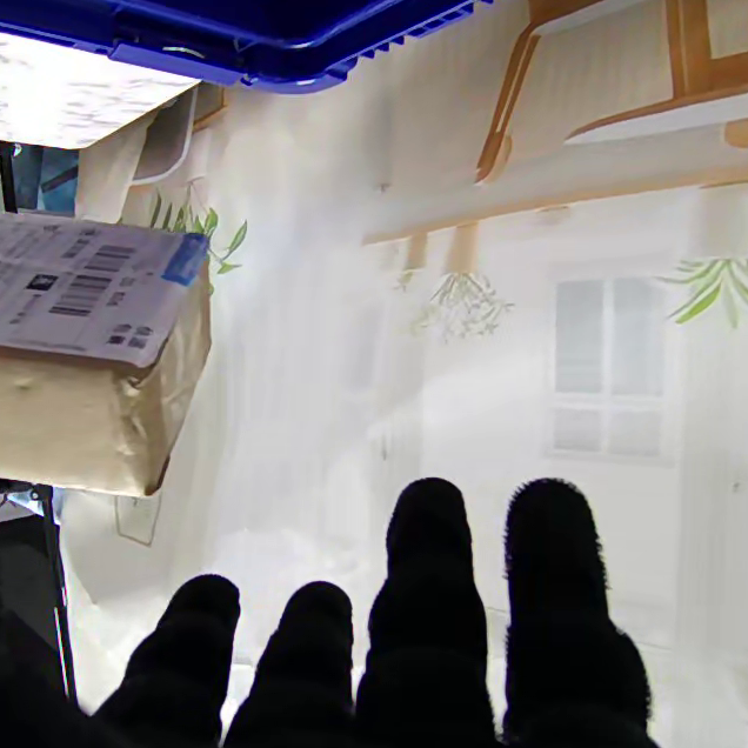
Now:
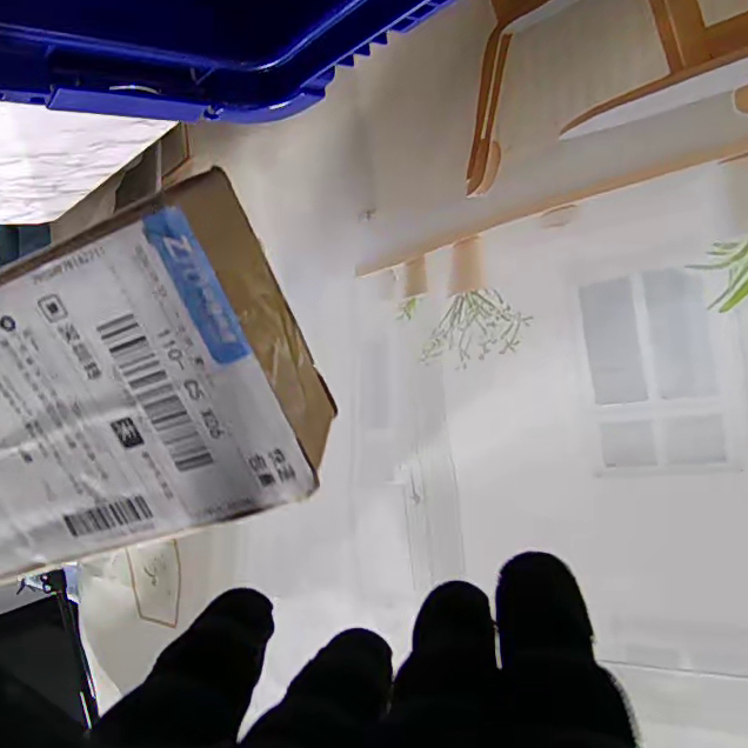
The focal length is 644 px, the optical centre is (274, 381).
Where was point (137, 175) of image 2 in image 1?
[170, 116]
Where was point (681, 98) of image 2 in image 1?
[677, 122]
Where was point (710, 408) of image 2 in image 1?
[654, 408]
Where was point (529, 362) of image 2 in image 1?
[503, 345]
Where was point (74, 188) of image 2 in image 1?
[108, 120]
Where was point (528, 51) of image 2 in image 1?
[552, 55]
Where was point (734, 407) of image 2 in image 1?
[674, 409]
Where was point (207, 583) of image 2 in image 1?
[183, 514]
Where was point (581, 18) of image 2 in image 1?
[605, 32]
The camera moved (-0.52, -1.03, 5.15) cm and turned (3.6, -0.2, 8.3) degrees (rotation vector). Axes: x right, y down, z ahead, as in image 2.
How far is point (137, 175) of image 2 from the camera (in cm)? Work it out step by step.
In image 1: (170, 116)
Lens distortion: small
Corrected for the turn = (170, 116) rotated by (-3.6, 0.2, -8.3) degrees = (141, 179)
Parallax in x = 141 - 137 = 4 px, too small to triangulate
Depth by eye ≈ 85.7 cm
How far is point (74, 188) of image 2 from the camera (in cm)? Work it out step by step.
In image 1: (108, 120)
Lens distortion: small
Corrected for the turn = (108, 120) rotated by (-3.6, 0.2, -8.3) degrees = (82, 192)
Parallax in x = 82 - 74 = 8 px, too small to triangulate
Depth by eye ≈ 83.6 cm
